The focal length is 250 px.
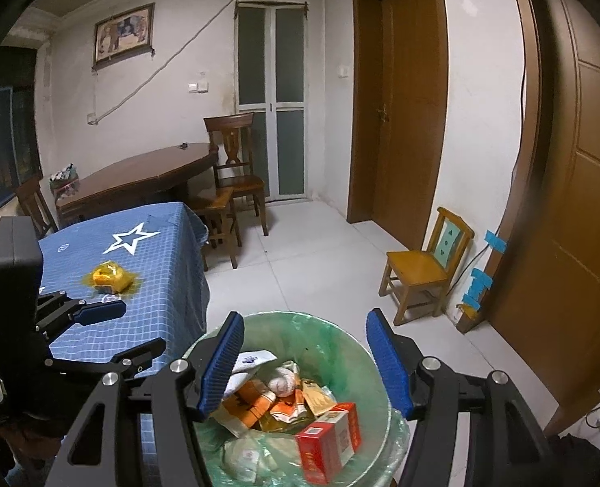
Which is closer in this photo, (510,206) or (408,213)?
(510,206)

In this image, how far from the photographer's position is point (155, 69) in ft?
4.893

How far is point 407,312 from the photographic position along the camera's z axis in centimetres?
118.3

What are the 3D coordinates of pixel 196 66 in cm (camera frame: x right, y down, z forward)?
(-90.1, -154.5, 162.3)

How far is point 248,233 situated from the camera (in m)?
1.988

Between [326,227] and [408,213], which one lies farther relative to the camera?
[326,227]

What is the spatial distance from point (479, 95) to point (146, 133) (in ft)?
7.819

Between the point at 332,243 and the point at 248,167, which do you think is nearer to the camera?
the point at 332,243

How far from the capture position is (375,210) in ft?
6.738

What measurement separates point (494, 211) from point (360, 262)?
0.950 meters

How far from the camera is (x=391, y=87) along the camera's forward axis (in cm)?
147.2

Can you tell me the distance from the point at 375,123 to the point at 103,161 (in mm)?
2413

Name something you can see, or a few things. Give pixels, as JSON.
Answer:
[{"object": "green-lined bin", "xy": [365, 356]}]

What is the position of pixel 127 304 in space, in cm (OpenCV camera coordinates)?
(-27.5, 9.1, 31.7)

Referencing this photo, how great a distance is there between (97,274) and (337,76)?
2192 mm

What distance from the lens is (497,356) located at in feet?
2.795

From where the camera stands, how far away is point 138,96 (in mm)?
1559

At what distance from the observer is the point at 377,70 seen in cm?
150.0
